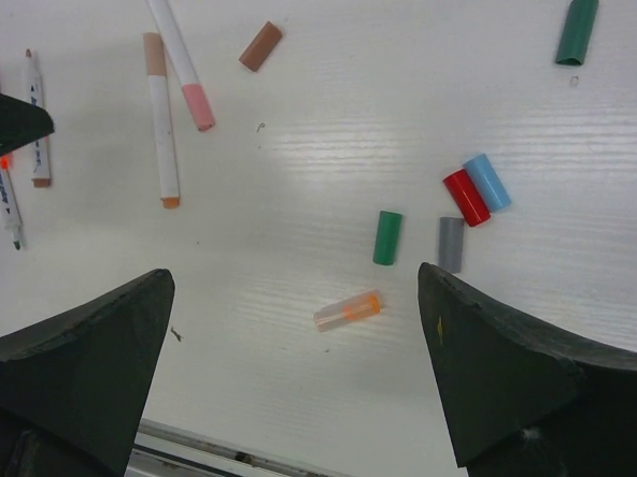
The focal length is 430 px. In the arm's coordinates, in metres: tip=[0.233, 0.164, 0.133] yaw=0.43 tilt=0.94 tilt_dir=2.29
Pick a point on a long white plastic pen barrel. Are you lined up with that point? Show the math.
Long white plastic pen barrel: pixel (154, 55)
Where the gripper would land if lowered straight down: (369, 256)
Error right in the picture ≈ -0.147 m
Error up in the picture ≈ 0.140 m
Picture right, in the arm's axes = (cos(yaw), sin(yaw)) = (cos(0.43), sin(0.43)) = (0.909, 0.417)
Picture up, in the arm's axes = (-sin(yaw), cos(yaw)) = (-0.417, 0.909)
Move = error right × picture right + error up × picture up = -0.147 × (0.909, 0.417) + 0.140 × (-0.417, 0.909) = (-0.192, 0.066) m
New position = tip + move = (0.233, 0.164) + (-0.192, 0.066) = (0.041, 0.230) m
Distance to move = √((-0.192)² + 0.066²) = 0.203 m
Lined up (within 0.02 m)? 0.203 ≥ 0.02, so no
